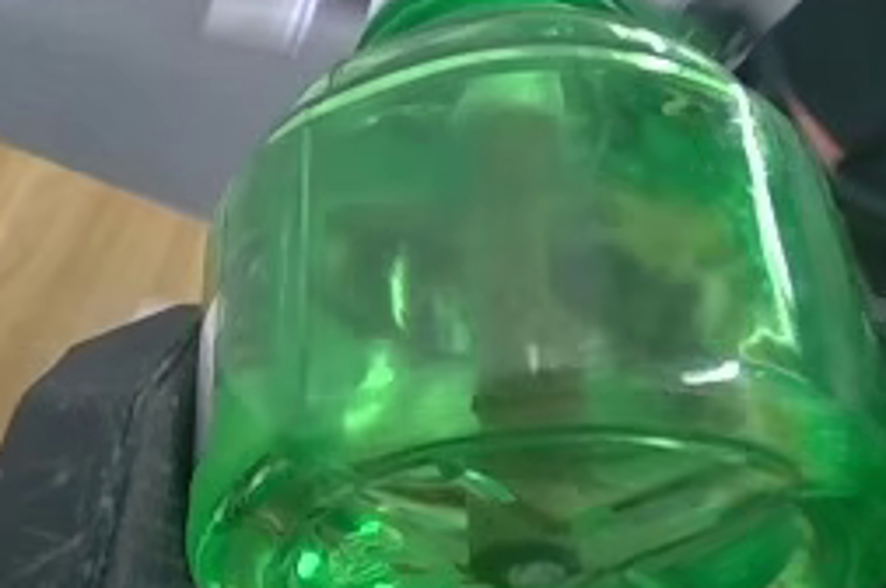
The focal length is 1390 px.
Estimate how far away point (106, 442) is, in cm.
7.4
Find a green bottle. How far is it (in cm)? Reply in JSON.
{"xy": [555, 435], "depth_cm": 6.9}
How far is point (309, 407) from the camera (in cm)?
7.4
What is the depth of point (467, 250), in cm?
7.6
